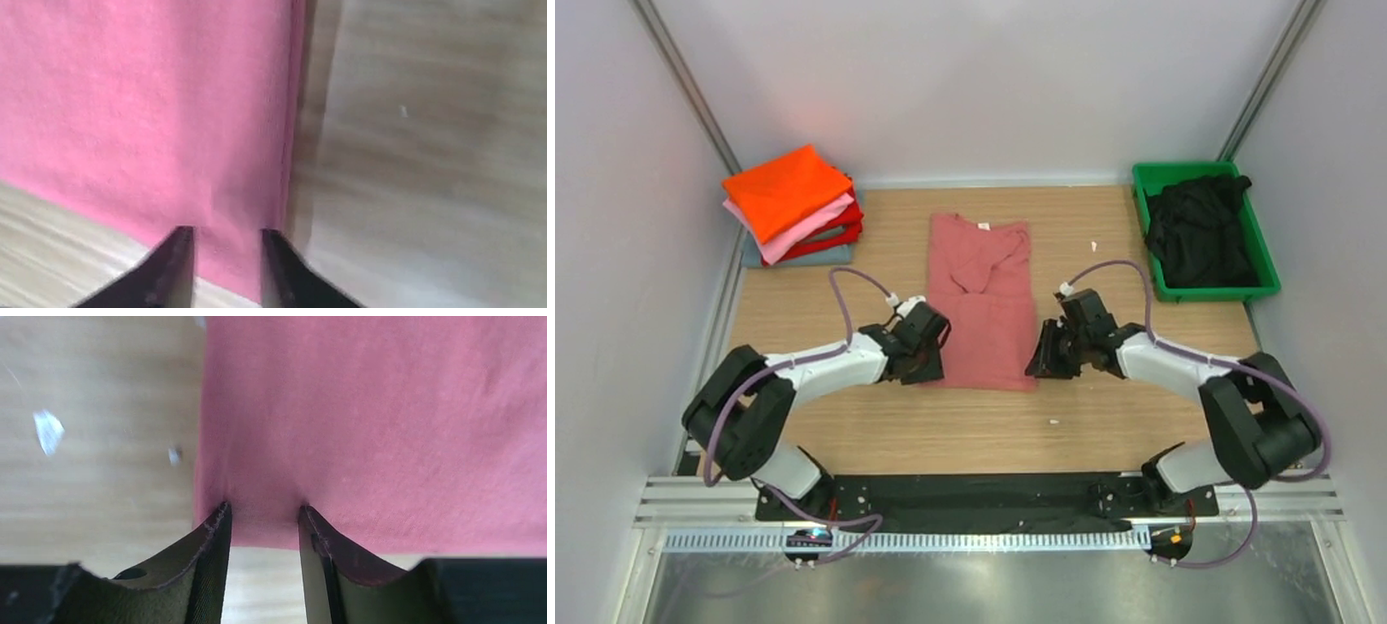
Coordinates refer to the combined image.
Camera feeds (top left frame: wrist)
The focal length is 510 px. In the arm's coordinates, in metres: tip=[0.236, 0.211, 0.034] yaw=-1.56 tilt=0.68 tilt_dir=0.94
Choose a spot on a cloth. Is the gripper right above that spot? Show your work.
Cloth: pixel (78, 36)
Going straight down, the gripper lands at: (253, 214)
Gap right in the image ≈ -0.065 m
Gap up in the image ≈ 0.049 m
Image right, in the arm's axes = (cos(yaw), sin(yaw)) = (cos(-1.56), sin(-1.56)) = (0.011, -1.000)
Image up, in the arm's axes = (-sin(yaw), cos(yaw)) = (1.000, 0.011)
Move = gap right * image right + gap up * image up = -0.065 * (0.011, -1.000) + 0.049 * (1.000, 0.011) = (0.048, 0.066) m
New position = tip + move = (0.236, 0.211) + (0.048, 0.066) = (0.284, 0.277) m
Length of the move = sqrt(0.048^2 + 0.066^2) = 0.082 m
Lined up (within 0.02 m)? 0.082 >= 0.02, so no
